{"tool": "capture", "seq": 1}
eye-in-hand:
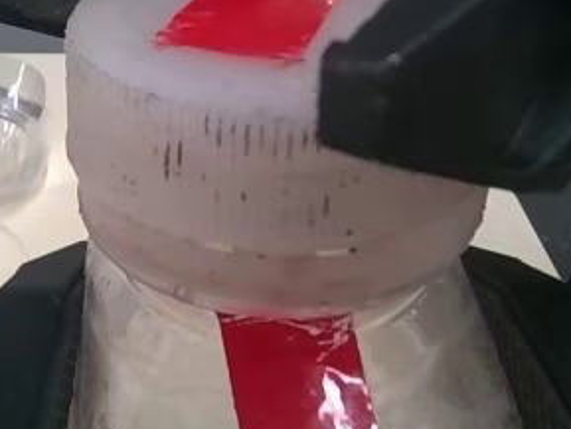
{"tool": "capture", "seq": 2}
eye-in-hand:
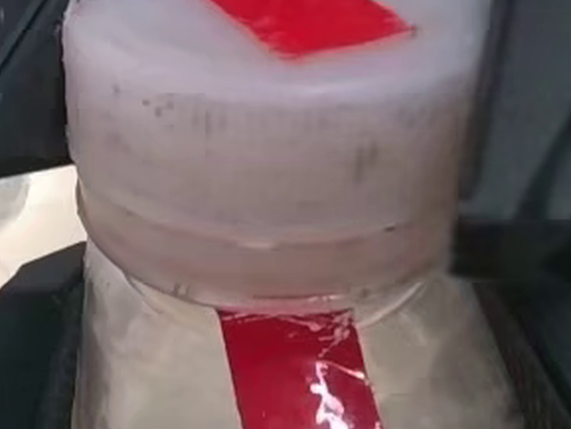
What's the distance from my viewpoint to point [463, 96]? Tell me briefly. The depth is 6.2 cm.
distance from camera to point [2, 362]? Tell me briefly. Point [2, 362] sits about 6.8 cm away.
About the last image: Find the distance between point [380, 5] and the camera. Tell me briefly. 6.9 cm, roughly.
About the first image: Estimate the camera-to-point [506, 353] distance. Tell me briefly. Somewhere near 7.6 cm.
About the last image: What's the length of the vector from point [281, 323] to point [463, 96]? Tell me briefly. It comes to 2.5 cm.
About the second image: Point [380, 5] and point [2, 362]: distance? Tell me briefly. 4.6 cm
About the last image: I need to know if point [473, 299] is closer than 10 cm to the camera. Yep.
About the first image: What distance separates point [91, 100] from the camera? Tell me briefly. The depth is 6.0 cm.
